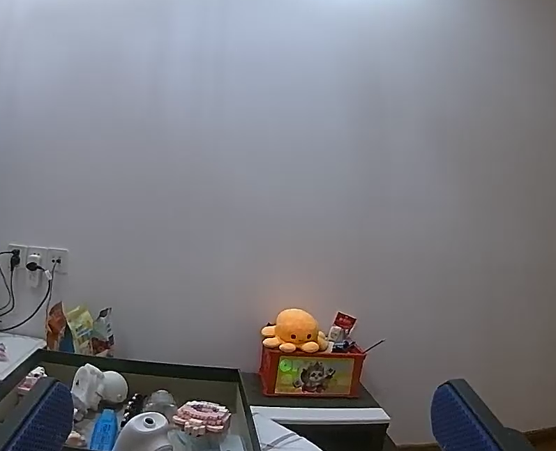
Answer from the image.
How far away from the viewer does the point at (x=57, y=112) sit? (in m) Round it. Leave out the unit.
1.4
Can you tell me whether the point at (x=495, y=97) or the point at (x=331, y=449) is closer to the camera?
point at (x=331, y=449)
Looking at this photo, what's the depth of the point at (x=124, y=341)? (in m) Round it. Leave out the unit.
1.4
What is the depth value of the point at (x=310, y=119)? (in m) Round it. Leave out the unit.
1.5
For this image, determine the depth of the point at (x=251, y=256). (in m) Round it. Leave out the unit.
1.5
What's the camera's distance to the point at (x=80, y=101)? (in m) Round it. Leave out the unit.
1.4
